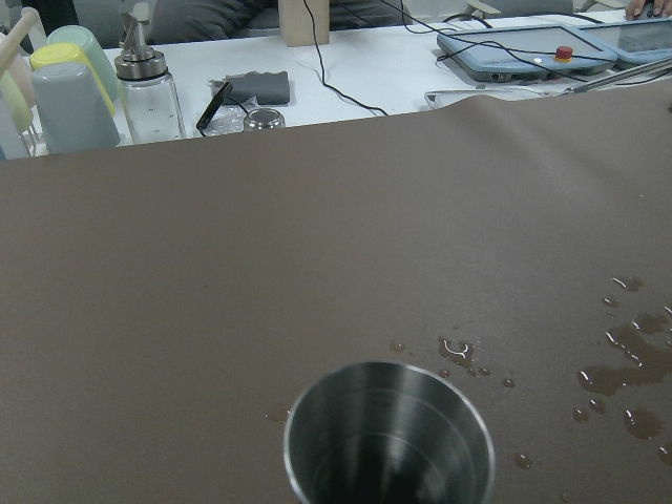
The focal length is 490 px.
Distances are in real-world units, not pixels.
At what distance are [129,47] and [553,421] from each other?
0.497 m

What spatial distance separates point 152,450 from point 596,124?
0.528 metres

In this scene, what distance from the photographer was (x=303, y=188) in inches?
16.90

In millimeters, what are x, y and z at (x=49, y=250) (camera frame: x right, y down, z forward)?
(-213, -3, 362)

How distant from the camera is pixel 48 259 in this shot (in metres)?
0.354

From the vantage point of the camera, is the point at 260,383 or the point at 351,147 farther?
the point at 351,147

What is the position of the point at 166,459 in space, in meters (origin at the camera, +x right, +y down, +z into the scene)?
(-0.084, 0.101, 0.241)

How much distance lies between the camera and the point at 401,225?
0.389 meters

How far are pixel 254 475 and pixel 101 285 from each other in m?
0.179

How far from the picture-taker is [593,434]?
0.253 m

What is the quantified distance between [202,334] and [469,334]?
0.544ft

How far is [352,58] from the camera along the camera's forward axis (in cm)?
99.7

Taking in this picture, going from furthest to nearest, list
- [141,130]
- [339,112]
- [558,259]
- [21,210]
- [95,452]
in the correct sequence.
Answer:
[339,112] > [141,130] > [21,210] > [558,259] > [95,452]

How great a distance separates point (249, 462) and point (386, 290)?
143 mm

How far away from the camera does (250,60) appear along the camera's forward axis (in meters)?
0.978

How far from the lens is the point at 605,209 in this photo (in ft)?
1.335

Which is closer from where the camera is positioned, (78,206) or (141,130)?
(78,206)

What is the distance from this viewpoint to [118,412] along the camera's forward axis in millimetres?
261

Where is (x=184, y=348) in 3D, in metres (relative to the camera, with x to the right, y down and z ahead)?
(-0.092, 0.056, 0.294)

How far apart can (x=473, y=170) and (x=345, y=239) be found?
0.517 ft

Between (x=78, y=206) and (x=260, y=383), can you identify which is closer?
(x=260, y=383)

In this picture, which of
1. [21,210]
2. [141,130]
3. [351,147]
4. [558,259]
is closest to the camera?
[558,259]

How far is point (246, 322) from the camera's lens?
0.309 metres
